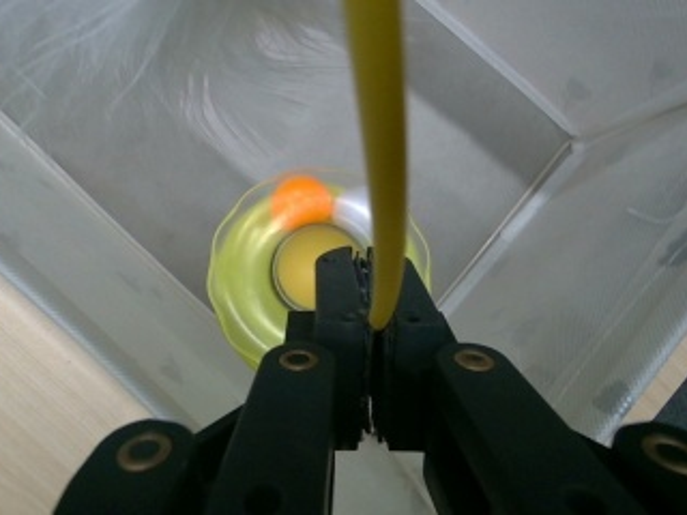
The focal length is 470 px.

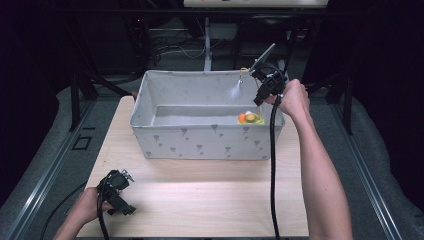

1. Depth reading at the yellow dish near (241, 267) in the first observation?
0.171 metres
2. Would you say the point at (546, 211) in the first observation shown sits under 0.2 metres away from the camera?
Nope
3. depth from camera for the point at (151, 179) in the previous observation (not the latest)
0.323 metres
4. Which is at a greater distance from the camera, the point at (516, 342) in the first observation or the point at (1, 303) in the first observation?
The point at (1, 303) in the first observation
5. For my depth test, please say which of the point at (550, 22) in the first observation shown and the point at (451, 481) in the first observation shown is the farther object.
The point at (550, 22) in the first observation shown
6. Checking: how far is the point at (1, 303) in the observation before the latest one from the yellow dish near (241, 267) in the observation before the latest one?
0.253 metres
